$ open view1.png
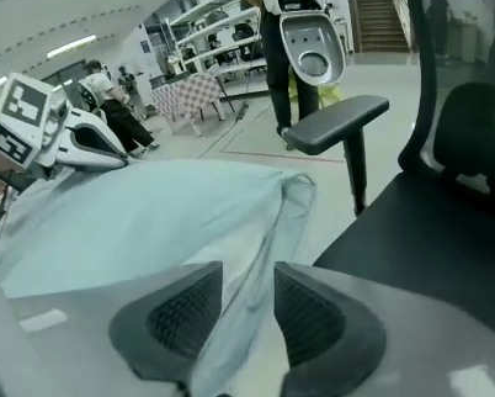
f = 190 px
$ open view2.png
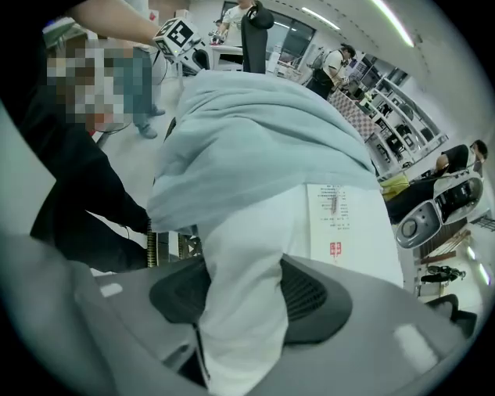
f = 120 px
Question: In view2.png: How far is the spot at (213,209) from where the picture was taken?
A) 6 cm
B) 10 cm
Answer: B

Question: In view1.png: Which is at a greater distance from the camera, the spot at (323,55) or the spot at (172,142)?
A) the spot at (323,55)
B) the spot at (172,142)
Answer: B

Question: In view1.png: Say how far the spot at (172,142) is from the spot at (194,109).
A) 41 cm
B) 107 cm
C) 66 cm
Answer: C

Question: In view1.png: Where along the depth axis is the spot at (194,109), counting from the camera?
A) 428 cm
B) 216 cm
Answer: B

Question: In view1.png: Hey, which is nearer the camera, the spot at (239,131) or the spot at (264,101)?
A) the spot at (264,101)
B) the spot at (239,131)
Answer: B

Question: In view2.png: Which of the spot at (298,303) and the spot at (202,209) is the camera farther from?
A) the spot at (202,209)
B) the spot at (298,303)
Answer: A

